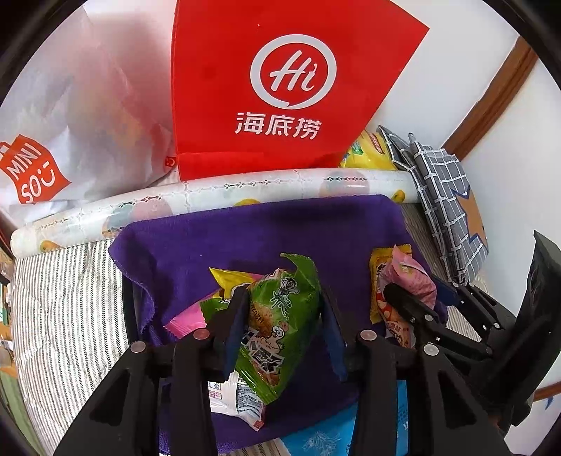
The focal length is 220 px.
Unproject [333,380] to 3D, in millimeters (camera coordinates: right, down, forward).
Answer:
(44, 129, 164)

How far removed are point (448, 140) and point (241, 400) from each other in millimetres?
743

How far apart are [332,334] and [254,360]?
47 millimetres

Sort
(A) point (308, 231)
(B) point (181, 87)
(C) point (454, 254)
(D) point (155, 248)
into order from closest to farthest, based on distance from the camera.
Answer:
(B) point (181, 87), (D) point (155, 248), (A) point (308, 231), (C) point (454, 254)

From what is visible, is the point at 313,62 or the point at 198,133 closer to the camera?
the point at 313,62

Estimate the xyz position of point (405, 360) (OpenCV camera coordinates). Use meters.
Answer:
(0.044, 0.045, 0.061)

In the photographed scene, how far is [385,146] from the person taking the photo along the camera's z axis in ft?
1.204

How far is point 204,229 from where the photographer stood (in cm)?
20.4

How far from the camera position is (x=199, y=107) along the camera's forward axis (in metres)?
0.166

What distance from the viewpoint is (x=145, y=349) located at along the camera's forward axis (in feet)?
0.195

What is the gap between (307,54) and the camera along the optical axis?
0.142 m

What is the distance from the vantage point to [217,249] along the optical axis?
0.212 m

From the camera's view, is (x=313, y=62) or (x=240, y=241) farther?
(x=240, y=241)

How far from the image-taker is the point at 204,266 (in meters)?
0.201

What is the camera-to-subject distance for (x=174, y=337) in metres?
0.159

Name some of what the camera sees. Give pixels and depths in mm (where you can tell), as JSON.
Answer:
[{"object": "red paper bag", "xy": [280, 88], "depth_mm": 171}, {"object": "pink packet", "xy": [406, 276], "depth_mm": 146}, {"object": "white plastic bag", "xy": [53, 140]}, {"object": "rolled printed sheet", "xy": [245, 189], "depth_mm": 212}, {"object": "purple cloth", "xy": [280, 237], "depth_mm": 240}, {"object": "green snack packet", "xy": [280, 333], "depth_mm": 98}]

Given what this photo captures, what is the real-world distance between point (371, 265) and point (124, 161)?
0.306 metres

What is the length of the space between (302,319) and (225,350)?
45mm
